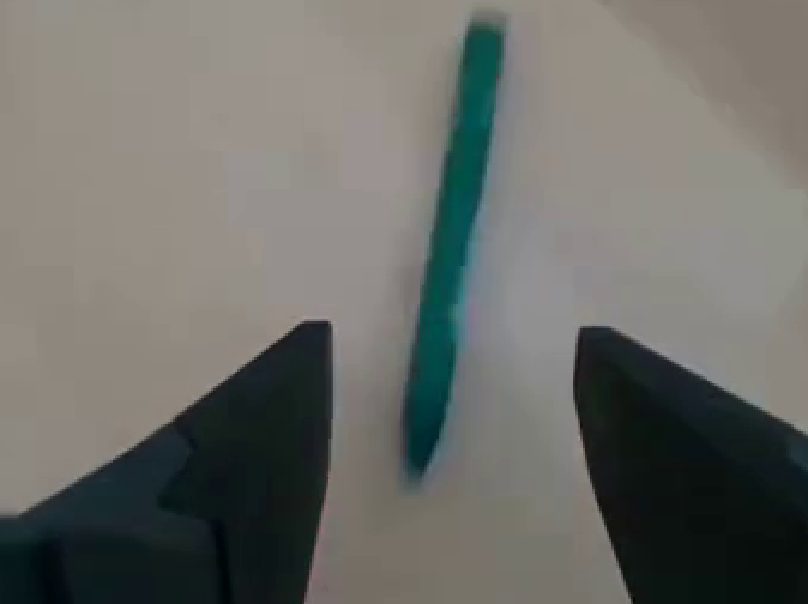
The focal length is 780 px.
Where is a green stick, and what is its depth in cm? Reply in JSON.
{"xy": [444, 238], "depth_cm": 14.8}
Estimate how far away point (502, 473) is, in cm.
13.8
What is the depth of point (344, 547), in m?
0.135
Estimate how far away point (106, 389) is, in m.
0.142
